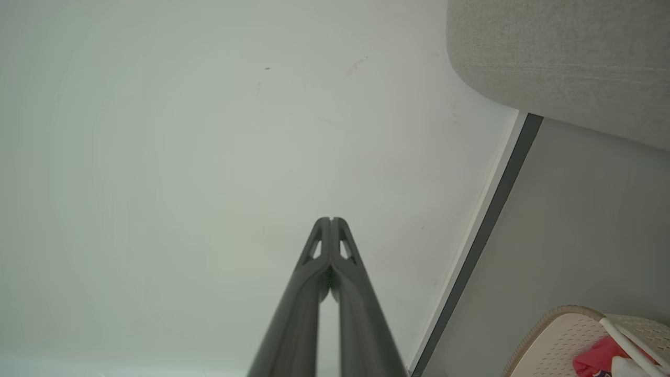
I want to know how far point (x=387, y=293) is from the camera. Report lengths in cm. A rough figure will do.
76 cm.
Based on this photo, what's the distance between point (x=130, y=47) and point (x=216, y=204)? Report lengths in cm. A rough figure will do.
34 cm.
Between point (x=266, y=84) and point (x=598, y=56), what's closest to the camera?
Point (x=598, y=56).
Find the distance between point (x=298, y=191) and point (x=387, y=293). Report lengths in cm. A rough figure will do.
42 cm.
How do point (x=216, y=204) and point (x=538, y=57) compare, which is closer to the camera?
Point (x=538, y=57).
What's the camera's distance to point (x=298, y=191)? Report lengths in cm. A rough figure will do.
59 cm.
